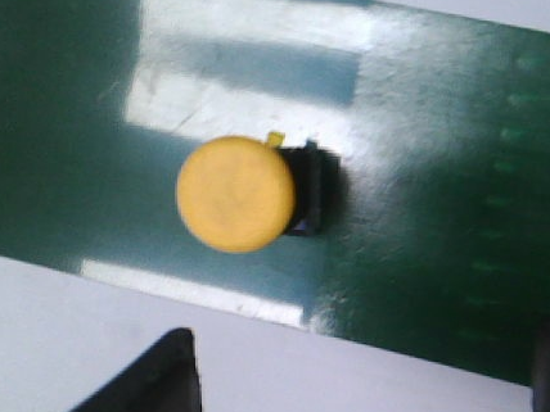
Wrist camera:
1. How far above or below the gripper's pointing line does the yellow button sit in the in-hand camera?
2.1 cm up.
2. In the approach direction, what's the distance between the fingertips and the yellow button?
Roughly 4.5 cm.
3. Which way must you shift to be aligned with the yellow button: left or right?
Left.
